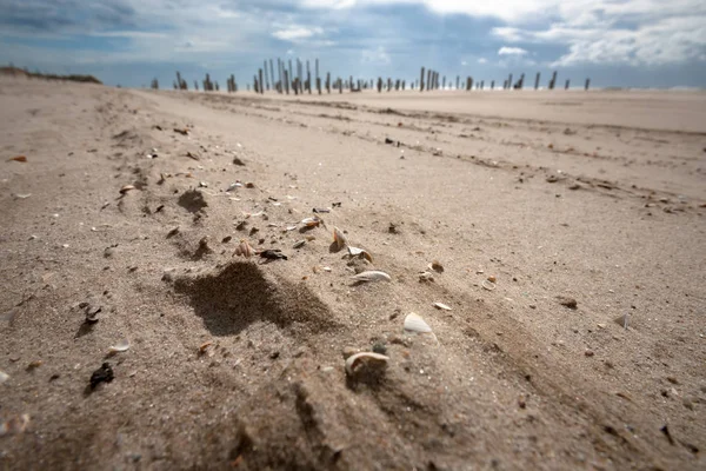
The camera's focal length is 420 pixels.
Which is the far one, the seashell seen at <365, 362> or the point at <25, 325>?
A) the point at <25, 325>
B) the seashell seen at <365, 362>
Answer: A
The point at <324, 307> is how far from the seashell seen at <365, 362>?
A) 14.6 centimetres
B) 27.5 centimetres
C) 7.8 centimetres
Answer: C
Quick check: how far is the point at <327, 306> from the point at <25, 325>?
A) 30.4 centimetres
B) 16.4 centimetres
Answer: A
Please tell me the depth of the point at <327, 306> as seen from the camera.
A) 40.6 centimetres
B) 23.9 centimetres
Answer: A
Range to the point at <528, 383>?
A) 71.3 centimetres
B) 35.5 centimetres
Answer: B
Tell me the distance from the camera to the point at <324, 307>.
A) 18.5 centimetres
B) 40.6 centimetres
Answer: B
